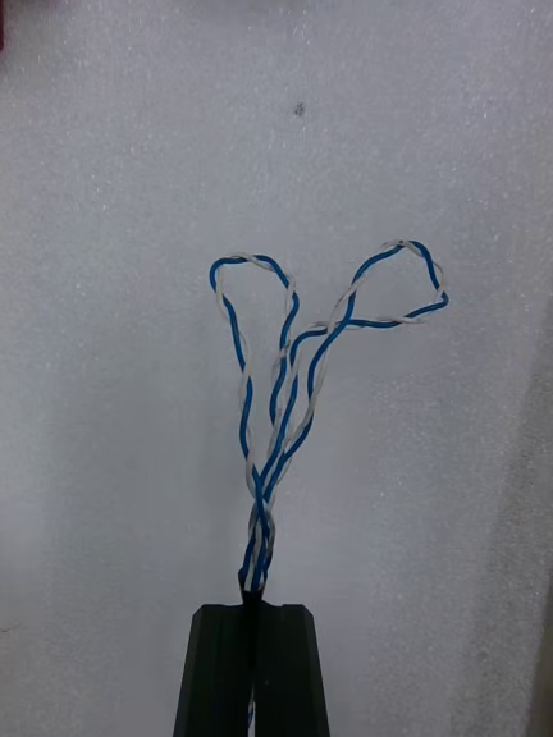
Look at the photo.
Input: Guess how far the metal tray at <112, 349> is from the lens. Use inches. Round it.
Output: around 5 in
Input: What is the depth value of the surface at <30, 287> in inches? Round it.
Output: around 5 in
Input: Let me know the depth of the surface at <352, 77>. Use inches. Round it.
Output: around 5 in
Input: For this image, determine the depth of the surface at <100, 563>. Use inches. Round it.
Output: around 5 in
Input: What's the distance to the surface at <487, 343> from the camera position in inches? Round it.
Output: around 5 in
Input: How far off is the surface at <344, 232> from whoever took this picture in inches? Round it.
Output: around 5 in
